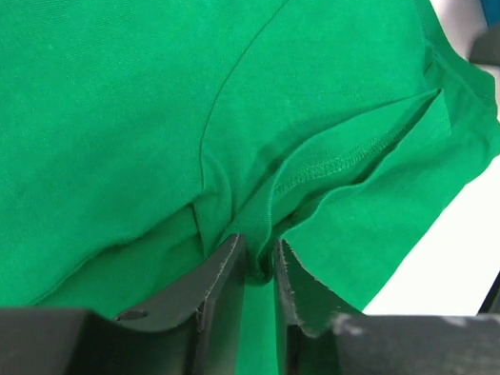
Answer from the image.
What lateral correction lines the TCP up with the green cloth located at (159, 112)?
0.042 meters to the left

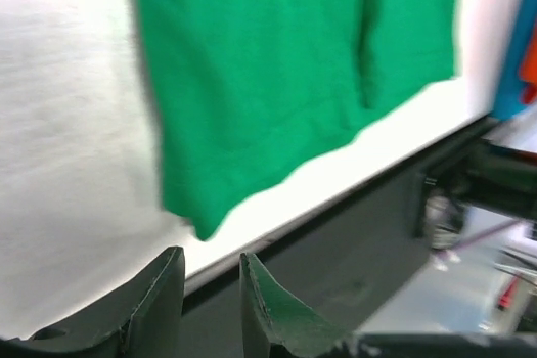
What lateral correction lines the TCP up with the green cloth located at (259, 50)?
0.019 meters to the right

